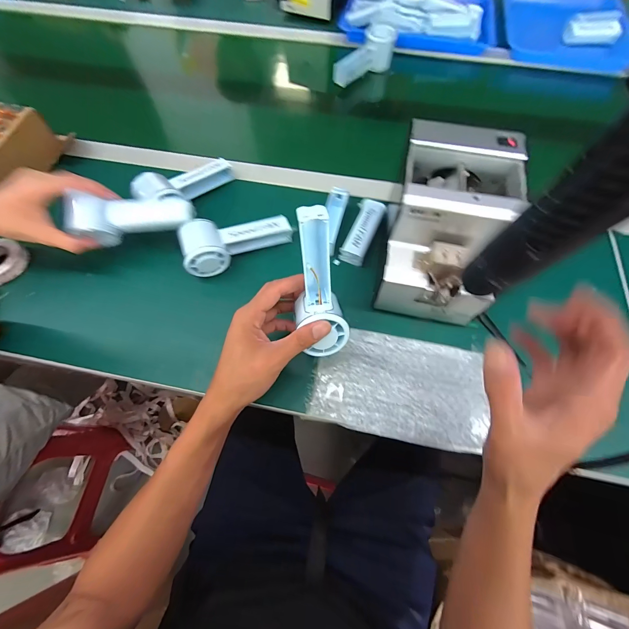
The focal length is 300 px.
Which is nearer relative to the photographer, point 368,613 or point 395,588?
point 368,613

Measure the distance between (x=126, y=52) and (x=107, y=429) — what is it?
224.0 centimetres

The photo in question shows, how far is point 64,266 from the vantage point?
1.541ft

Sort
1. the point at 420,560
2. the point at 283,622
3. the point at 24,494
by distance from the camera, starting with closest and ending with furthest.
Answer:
1. the point at 283,622
2. the point at 420,560
3. the point at 24,494

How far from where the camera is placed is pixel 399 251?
1.159ft

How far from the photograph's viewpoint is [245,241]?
1.393 feet

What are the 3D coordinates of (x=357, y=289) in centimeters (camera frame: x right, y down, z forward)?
(6.4, -3.8, 45.2)

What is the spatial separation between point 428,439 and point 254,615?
0.281 m

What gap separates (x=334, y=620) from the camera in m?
0.343

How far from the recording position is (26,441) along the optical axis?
57.0 centimetres

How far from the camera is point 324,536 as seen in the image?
433mm

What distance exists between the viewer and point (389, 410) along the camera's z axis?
353 millimetres

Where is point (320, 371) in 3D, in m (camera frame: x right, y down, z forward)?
(0.008, 0.070, 0.373)

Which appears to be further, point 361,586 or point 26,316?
point 26,316

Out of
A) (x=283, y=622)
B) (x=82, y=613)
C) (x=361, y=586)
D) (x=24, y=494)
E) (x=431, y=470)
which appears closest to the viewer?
(x=82, y=613)

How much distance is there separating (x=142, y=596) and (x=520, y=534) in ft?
1.162

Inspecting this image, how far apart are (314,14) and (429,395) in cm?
88.1

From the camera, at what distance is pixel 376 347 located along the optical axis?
0.384 metres

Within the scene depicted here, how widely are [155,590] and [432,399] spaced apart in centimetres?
35.8

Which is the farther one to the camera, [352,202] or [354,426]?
[352,202]

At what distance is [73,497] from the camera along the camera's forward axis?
3.098 ft

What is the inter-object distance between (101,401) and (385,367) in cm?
108.3

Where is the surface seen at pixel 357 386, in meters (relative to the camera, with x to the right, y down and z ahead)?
(0.051, 0.087, 0.364)
